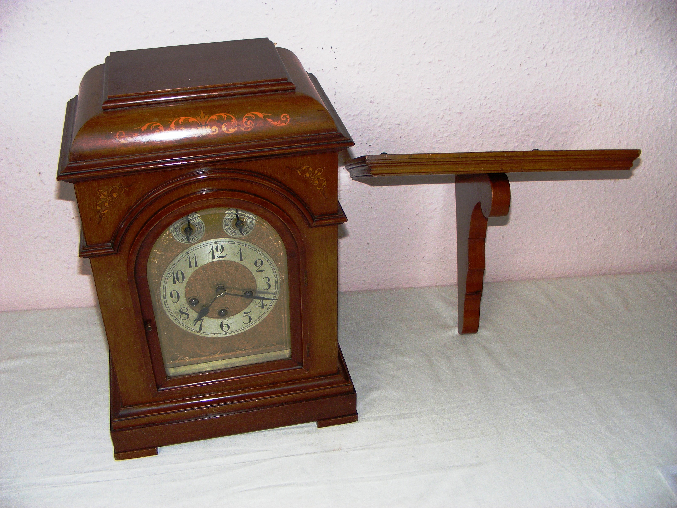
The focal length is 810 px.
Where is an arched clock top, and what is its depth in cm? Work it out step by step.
Position in the image: (195, 110)
Opposite edges: (65, 122), (325, 98)
Apparent size = √((325 − 65)² + (122 − 98)²) = 261 px
True size ≈ 27.6 cm
Depth = focal length × true size ÷ apparent size = 810 × 27.6 ÷ 261 = 85.7 cm
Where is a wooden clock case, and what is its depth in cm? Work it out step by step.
Position in the image: (182, 171)
Opposite edges: (189, 45), (229, 431)
Apparent size = √((229 − 189)² + (431 − 45)²) = 388 px
True size ≈ 42.5 cm
Depth = focal length × true size ÷ apparent size = 810 × 42.5 ÷ 388 = 88.7 cm
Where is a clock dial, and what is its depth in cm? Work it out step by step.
Position in the image: (219, 291)
Opposite edges: (218, 208), (219, 368)
Apparent size = √((219 − 218)² + (368 − 208)²) = 160 px
True size ≈ 18.5 cm
Depth = focal length × true size ÷ apparent size = 810 × 18.5 ÷ 160 = 93.7 cm
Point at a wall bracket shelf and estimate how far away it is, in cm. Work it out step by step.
Position in the image: (477, 195)
Opposite edges: (351, 177), (638, 155)
Apparent size = √((638 − 351)² + (177 − 155)²) = 288 px
True size ≈ 37.0 cm
Depth = focal length × true size ÷ apparent size = 810 × 37.0 ÷ 288 = 104.1 cm
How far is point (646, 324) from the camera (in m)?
1.21
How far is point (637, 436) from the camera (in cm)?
100.0
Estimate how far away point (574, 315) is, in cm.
124.1
